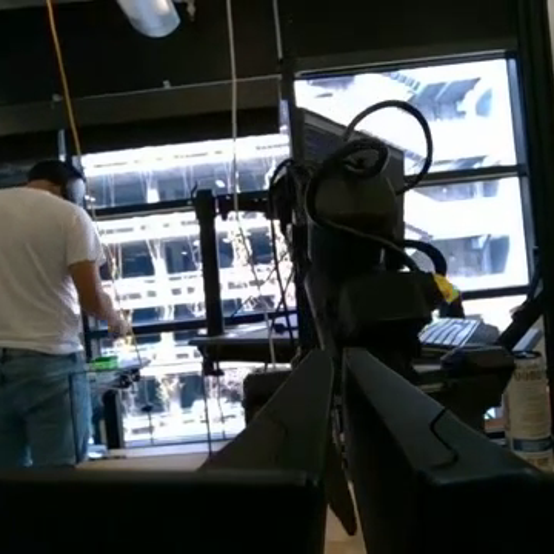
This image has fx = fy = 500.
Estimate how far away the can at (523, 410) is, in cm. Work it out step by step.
True size ≈ 5.6 cm
Opposite edges: (503, 412), (549, 409)
Size in pixels = √((549 − 503)² + (412 − 409)²) = 46 px
Distance = focal length × true size / size in pixels = 500 × 5.6 / 46 = 60.9 cm
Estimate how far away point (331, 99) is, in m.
3.41
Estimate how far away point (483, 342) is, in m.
1.13
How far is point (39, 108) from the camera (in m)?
3.12
